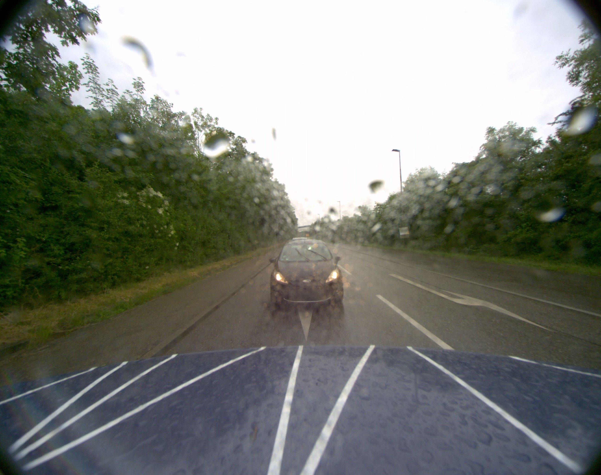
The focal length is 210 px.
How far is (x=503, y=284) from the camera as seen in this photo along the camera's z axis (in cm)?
655

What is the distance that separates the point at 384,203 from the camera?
84.5ft

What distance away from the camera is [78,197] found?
5.34 meters

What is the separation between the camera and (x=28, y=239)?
13.4 ft

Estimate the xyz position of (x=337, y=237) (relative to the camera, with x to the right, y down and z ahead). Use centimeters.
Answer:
(1027, -73, 6102)

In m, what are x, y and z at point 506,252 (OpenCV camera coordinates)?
(11.36, 0.69, 11.73)

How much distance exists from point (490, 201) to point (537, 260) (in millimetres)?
5034

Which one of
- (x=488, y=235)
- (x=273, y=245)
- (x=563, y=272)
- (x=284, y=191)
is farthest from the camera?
(x=284, y=191)

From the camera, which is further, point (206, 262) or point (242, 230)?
point (242, 230)

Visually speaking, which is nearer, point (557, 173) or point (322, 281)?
point (322, 281)

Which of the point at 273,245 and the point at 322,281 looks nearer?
the point at 322,281

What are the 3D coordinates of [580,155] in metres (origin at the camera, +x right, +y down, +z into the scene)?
(12.07, -3.63, 9.14)

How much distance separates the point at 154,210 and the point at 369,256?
13.4 m

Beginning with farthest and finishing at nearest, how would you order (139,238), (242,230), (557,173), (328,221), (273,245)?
(328,221)
(273,245)
(242,230)
(557,173)
(139,238)

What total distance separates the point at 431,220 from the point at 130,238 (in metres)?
19.6

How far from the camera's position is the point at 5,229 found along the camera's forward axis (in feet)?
12.8

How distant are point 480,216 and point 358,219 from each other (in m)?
25.0

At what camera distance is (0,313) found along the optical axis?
378 cm

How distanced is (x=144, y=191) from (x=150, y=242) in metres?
2.07

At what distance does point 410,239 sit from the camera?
2181 centimetres

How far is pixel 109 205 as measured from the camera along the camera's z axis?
5.90 metres

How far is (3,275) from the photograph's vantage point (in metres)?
3.70

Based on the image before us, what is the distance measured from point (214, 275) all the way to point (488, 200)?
52.1ft
